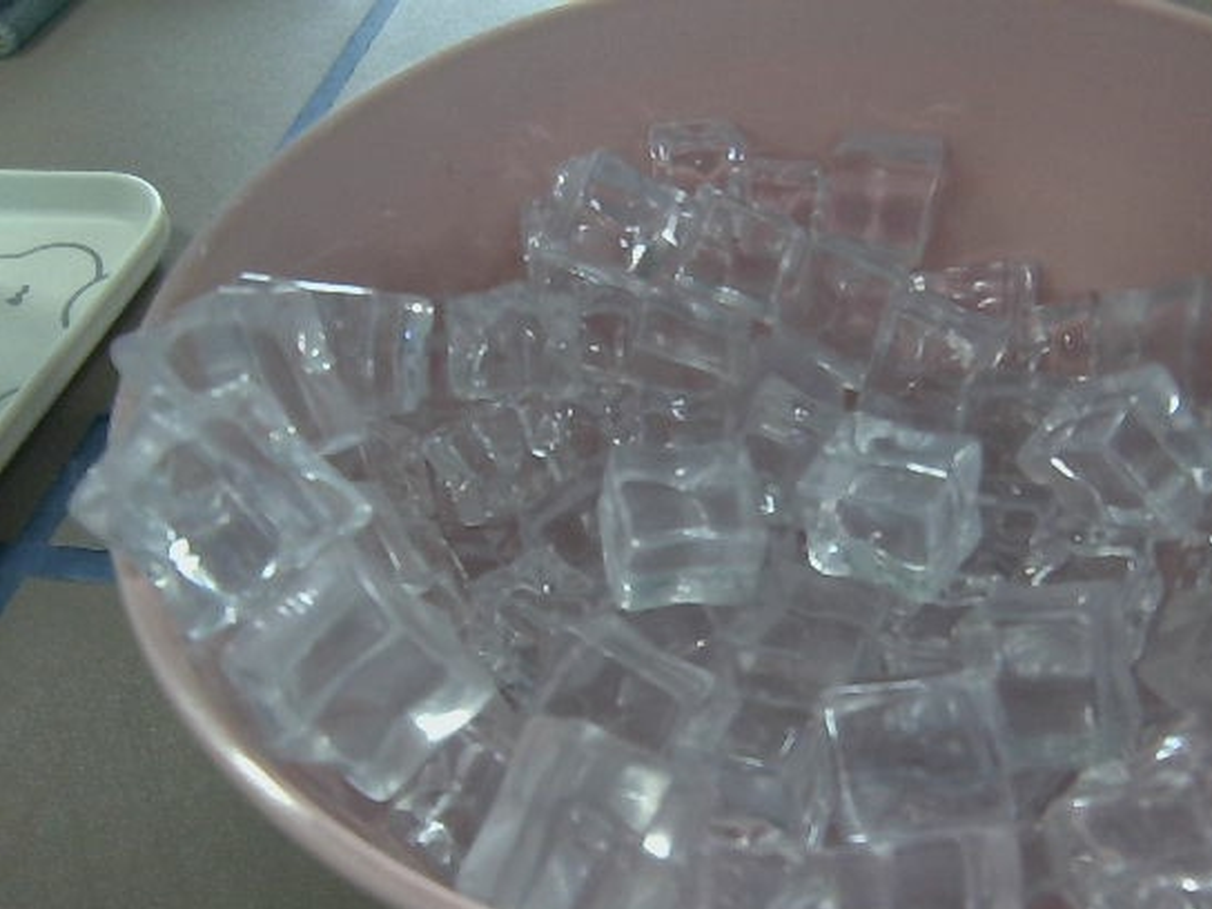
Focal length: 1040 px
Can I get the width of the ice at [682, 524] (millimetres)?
27
